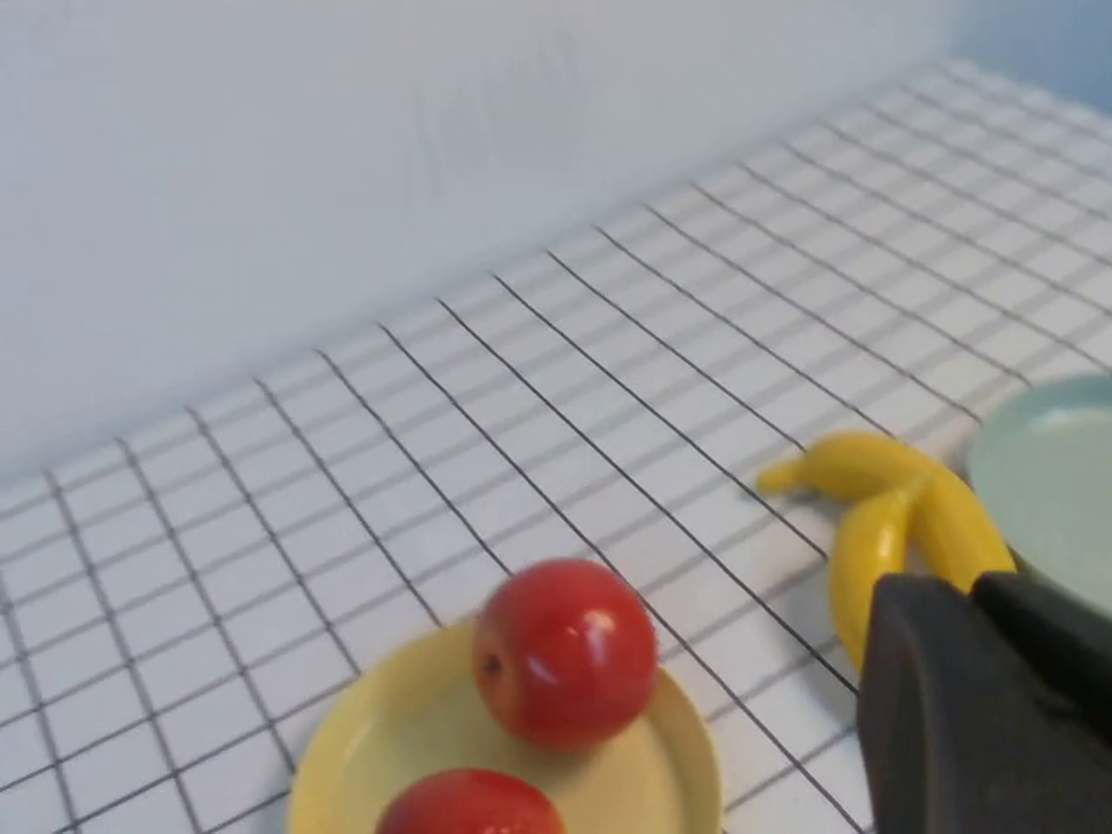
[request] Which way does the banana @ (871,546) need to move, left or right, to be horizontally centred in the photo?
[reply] left
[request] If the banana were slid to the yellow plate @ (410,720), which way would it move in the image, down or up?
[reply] down
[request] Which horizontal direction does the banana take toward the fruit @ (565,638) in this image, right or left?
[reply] left
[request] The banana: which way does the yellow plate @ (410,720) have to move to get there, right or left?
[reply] right
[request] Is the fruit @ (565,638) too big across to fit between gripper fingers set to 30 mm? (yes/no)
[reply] yes
